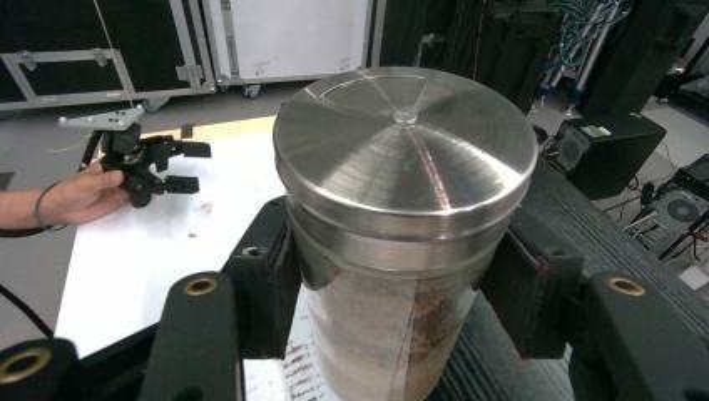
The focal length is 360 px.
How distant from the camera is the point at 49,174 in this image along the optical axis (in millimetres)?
1530

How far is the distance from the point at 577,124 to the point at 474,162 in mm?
1666

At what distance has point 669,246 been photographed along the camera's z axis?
1318 mm

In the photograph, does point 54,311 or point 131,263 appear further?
point 54,311

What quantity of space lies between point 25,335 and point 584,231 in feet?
4.672

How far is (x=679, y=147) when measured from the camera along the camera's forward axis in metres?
2.030

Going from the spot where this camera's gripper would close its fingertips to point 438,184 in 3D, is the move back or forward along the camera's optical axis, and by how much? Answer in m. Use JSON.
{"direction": "back", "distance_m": 0.063}

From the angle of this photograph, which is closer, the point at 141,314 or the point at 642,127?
the point at 141,314

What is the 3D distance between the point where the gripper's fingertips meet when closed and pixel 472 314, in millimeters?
119

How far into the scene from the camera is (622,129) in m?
1.434

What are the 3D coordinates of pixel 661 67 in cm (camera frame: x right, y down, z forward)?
(163.0, -70.2, 191.5)

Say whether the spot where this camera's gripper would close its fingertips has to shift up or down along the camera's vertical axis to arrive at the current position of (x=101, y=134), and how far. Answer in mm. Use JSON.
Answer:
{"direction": "up", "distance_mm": 95}

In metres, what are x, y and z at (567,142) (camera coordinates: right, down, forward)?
(0.869, -0.232, 1.470)

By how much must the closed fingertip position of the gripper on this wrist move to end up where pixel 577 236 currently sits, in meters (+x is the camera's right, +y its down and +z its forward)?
(0.147, 0.019, 0.139)

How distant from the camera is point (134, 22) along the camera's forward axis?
1.572m

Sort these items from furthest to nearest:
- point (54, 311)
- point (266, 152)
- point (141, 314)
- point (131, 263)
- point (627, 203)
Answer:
1. point (627, 203)
2. point (54, 311)
3. point (266, 152)
4. point (131, 263)
5. point (141, 314)

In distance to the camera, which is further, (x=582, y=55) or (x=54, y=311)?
(x=582, y=55)

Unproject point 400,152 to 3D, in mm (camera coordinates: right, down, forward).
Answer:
(7, -7, 54)

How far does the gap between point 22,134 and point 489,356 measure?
7.476 ft

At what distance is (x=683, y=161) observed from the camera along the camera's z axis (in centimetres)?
192.9

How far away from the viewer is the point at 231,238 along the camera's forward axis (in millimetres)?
500

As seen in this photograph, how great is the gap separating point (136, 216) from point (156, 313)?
0.171 meters

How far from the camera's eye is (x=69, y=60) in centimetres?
160.1

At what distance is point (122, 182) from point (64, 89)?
1680 millimetres

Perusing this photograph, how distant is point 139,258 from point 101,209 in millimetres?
106

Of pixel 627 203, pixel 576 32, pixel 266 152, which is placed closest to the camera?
pixel 266 152

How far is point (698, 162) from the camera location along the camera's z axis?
1272 millimetres
